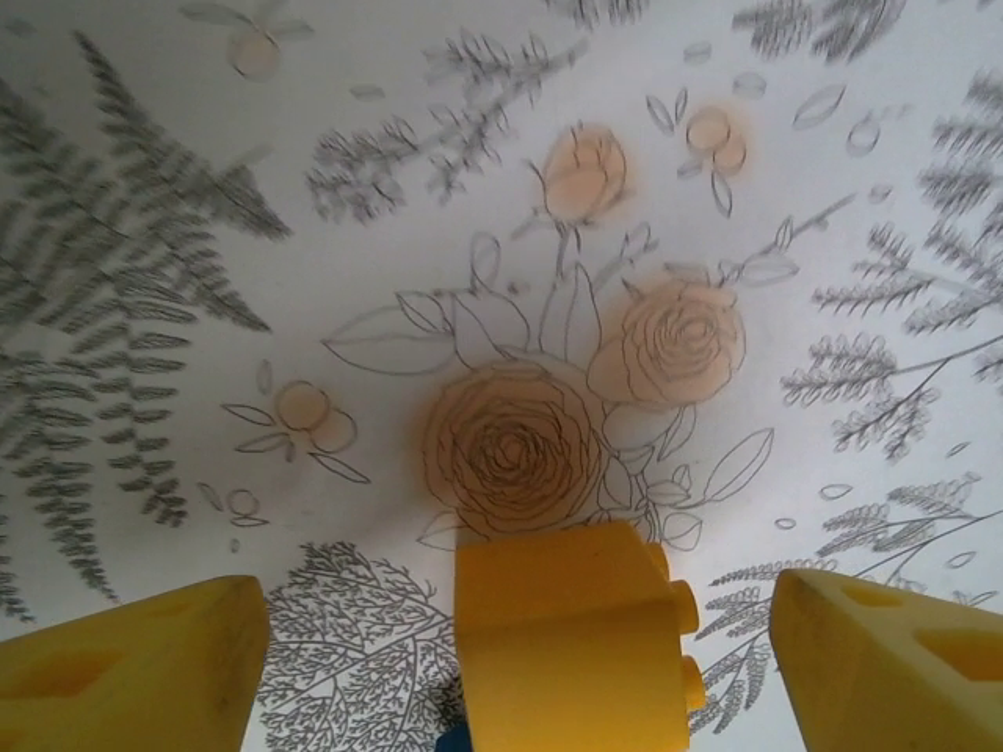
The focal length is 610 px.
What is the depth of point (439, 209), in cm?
11.9
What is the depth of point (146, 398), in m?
0.122
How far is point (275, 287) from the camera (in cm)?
12.0
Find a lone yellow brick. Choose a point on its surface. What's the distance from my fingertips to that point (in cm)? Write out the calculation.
Where the fingertips would meet: at (518, 600), depth ~ 9.4 cm
Lone yellow brick: at (564, 627), depth ~ 10.2 cm
Ahead = object depth - fingertip depth = 10.2 - 9.4 = 0.8 cm
Right of the fingertips ~ 0.8 cm
Down from the fingertips ~ 0.8 cm
Straight-line distance = sqrt(ahead**2 + right**2 + down**2) = sqrt(0.8**2 + 0.8**2 + 0.8**2) = 1.4 cm
